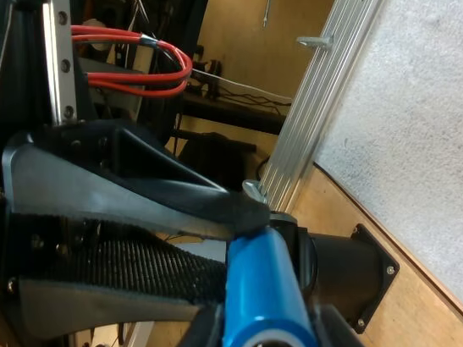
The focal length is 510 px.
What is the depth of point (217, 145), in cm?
221.3
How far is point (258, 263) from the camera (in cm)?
11.5
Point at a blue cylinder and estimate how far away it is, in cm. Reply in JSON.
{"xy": [266, 321], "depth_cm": 8.7}
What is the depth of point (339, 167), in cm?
61.7
